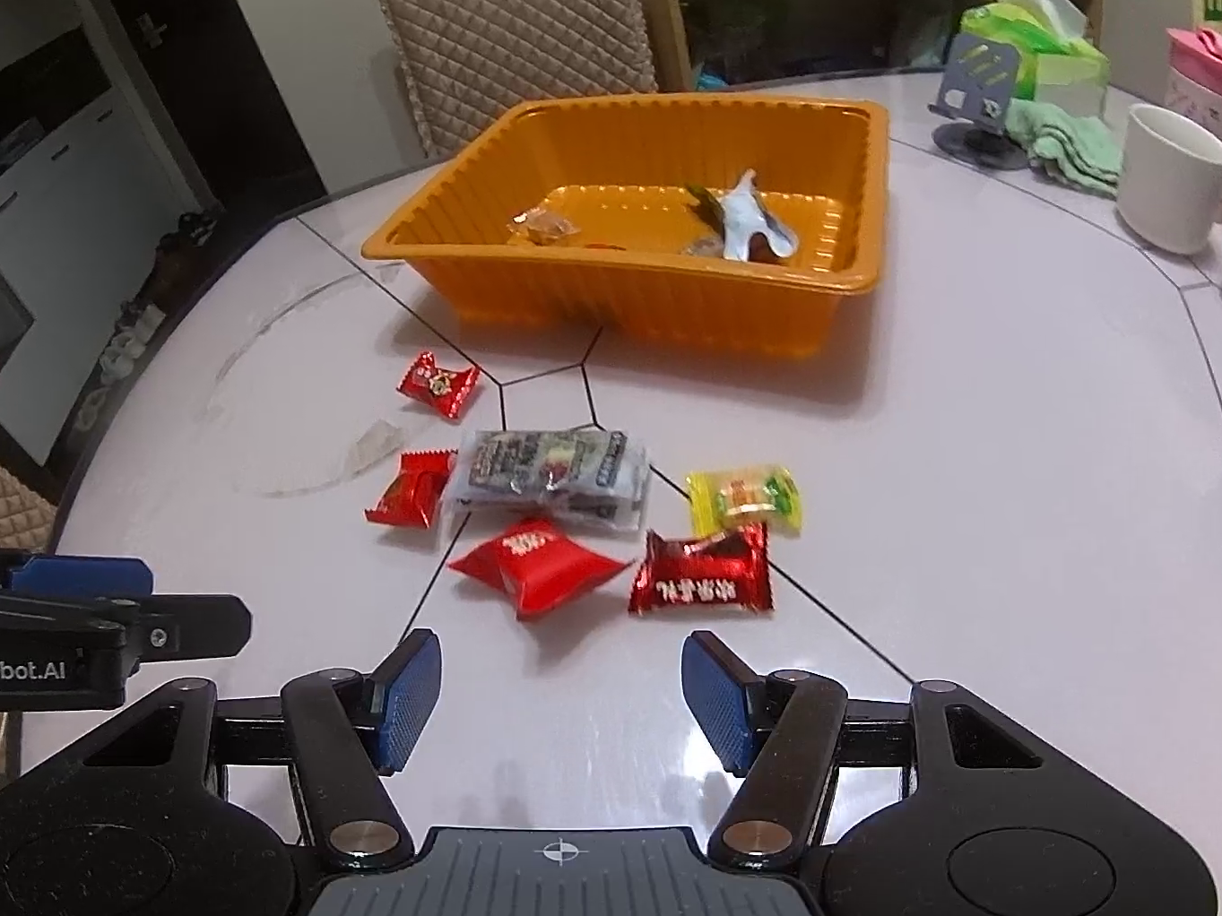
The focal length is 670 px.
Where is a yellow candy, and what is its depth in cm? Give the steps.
Location: (743, 498)
Edge pixels: (689, 502), (801, 500)
Apparent size = √((801 - 689)² + (502 - 500)²) = 112 px
Real size ≈ 4.7 cm
Depth = focal length · real size / apparent size = 670 · 4.7 / 112 = 28.1 cm
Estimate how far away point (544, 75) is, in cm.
101.7
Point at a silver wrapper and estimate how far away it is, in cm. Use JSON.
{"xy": [745, 221], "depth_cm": 35.6}
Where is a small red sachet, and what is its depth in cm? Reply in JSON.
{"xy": [408, 488], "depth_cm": 30.2}
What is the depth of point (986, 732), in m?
0.071
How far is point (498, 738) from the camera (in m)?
0.241
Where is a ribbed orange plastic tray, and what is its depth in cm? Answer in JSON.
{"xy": [607, 294], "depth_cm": 33.2}
